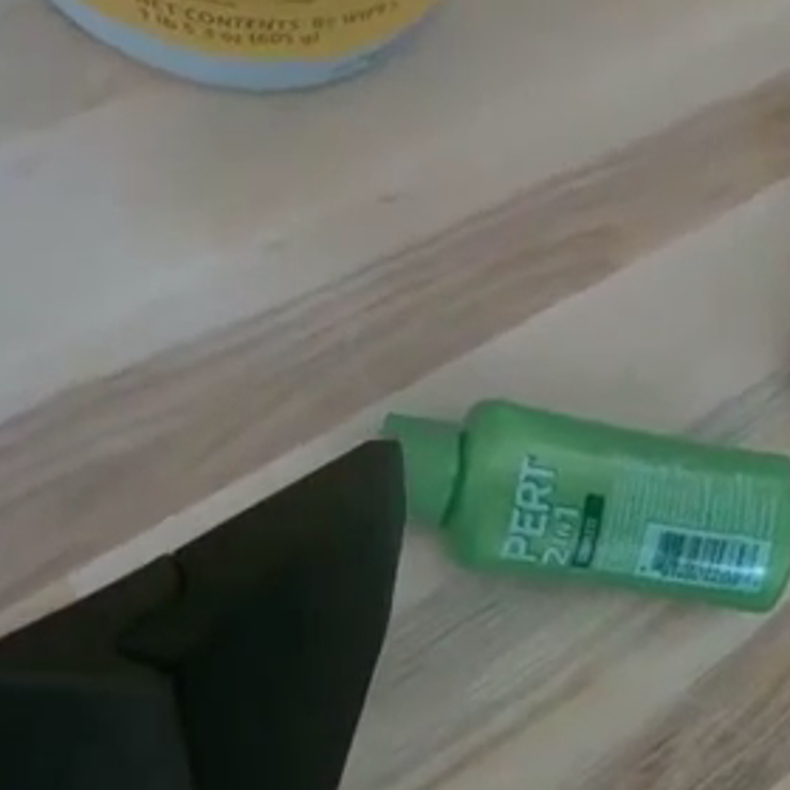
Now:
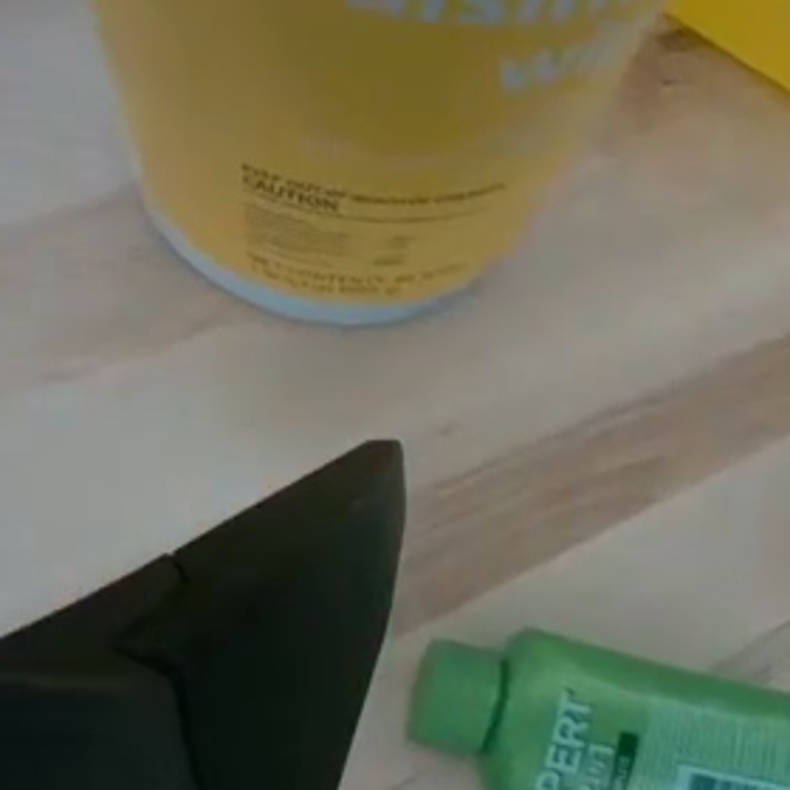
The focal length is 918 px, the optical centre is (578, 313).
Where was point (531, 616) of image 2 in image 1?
[491, 387]
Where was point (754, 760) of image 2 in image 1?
[724, 516]
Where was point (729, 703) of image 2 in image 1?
[698, 462]
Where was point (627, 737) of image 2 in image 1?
[593, 499]
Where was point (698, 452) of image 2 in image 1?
[658, 217]
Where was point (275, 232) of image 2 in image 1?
out of view
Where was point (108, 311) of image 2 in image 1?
out of view
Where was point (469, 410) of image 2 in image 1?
[410, 179]
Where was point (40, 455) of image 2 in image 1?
out of view
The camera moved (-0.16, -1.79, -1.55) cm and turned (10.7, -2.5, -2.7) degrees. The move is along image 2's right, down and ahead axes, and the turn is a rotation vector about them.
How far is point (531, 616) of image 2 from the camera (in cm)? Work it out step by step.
Same point in image 1: (491, 387)
Lens distortion: small
Without the rotation = (491, 387) rotated by (-10.7, 2.5, 2.7) degrees = (522, 560)
Shift in y = 560 - 616 = -56 px
Pixels from centre = 560 - 313 = 247 px
Depth = (focal length · move down - pixels from centre · move ahead) / shift = (918 · (-1.79) - 247 · (-1.55)) / (-56) = (-1643.22 - (-382.85)) / (-56) = -1260.37 / (-56) = 22.5 cm
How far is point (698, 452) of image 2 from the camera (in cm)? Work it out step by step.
Same point in image 1: (658, 217)
Lens distortion: small
Without the rotation = (658, 217) rotated by (-10.7, 2.5, 2.7) degrees = (699, 394)
Shift in y = 394 - 452 = -58 px
Pixels from centre = 394 - 313 = 81 px
Depth = (focal length · move down - pixels from centre · move ahead) / shift = (918 · (-1.79) - 81 · (-1.55)) / (-58) = (-1643.22 - (-125.55)) / (-58) = -1517.67 / (-58) = 26.2 cm
